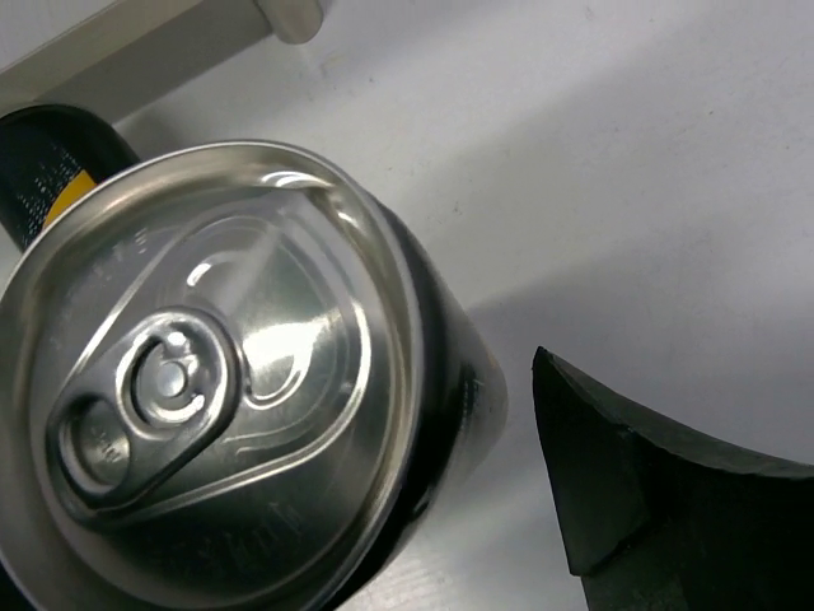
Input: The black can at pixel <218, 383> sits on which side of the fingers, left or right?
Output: left
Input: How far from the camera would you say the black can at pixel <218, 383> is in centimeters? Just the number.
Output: 8.6
